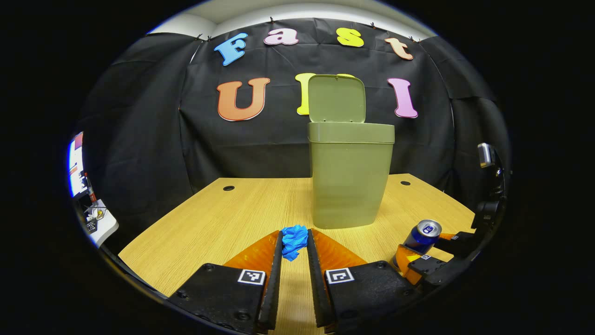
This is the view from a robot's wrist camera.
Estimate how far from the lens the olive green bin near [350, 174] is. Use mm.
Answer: 283 mm.
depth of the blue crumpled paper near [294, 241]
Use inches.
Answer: 4.9 in.
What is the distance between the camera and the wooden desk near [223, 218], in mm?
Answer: 390 mm.
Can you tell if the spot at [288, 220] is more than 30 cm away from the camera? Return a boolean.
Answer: True
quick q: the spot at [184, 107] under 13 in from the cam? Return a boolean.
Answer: False
